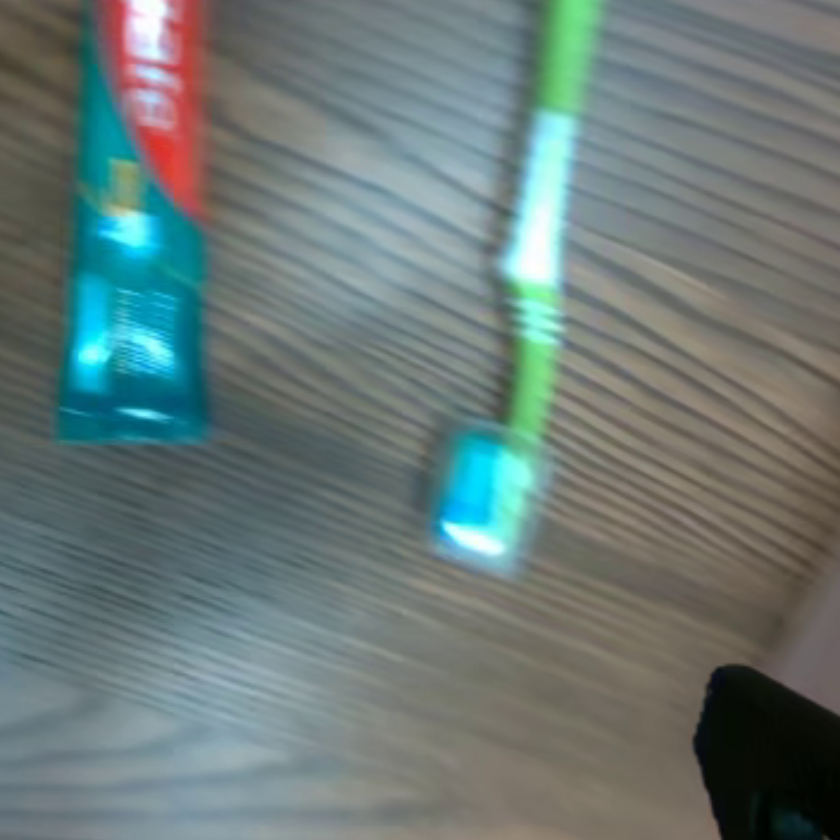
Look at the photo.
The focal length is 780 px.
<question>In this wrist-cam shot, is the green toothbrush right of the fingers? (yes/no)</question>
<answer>yes</answer>
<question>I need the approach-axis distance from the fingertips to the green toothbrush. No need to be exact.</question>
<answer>10cm</answer>
